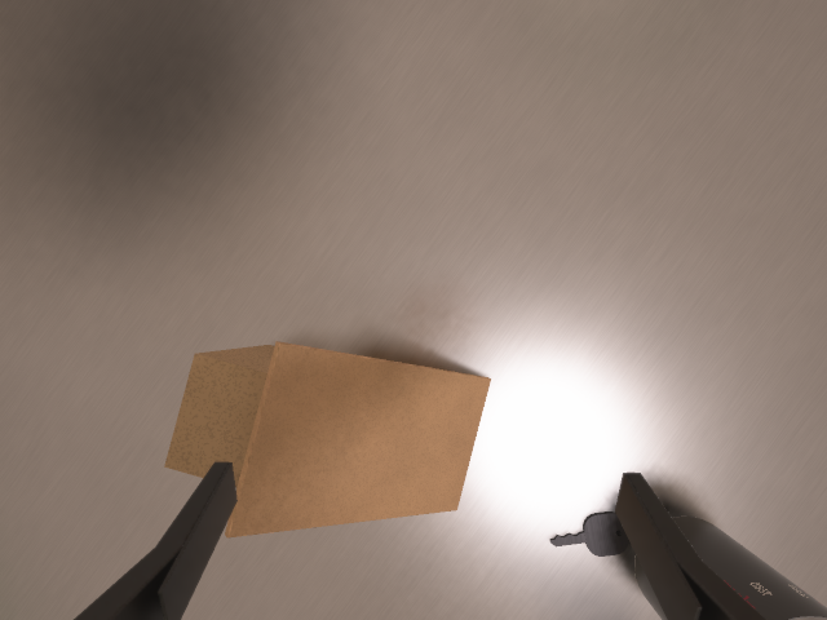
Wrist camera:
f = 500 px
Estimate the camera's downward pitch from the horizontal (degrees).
approximately 87°
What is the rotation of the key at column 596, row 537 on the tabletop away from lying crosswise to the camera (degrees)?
approximately 9°
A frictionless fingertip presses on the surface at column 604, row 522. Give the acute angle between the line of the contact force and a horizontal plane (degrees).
approximately 90°
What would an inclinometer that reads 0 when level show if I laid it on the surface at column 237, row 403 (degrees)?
approximately 0°
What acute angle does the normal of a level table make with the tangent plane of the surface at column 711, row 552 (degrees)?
approximately 0°
